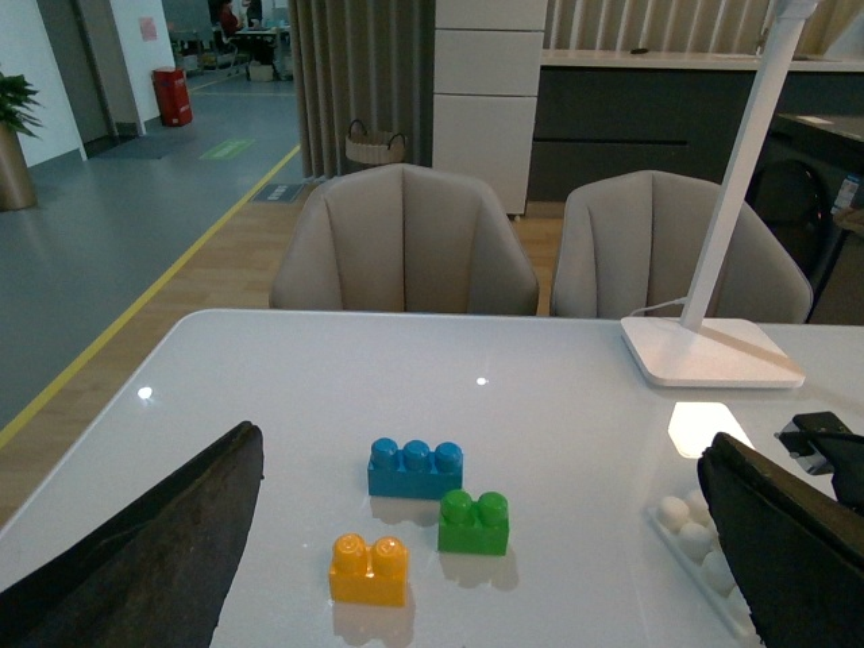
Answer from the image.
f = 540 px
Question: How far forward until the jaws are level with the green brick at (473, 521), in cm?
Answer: 24.8 cm.

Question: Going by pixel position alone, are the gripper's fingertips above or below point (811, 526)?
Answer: Above.

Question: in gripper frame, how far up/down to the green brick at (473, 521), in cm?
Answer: Down: 31.1 cm.

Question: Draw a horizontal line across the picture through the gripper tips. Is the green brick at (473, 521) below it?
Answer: Yes.

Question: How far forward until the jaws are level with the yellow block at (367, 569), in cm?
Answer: 19.8 cm.

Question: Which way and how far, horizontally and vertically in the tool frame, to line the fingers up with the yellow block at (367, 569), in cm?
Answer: Left: 5.9 cm; down: 30.8 cm.

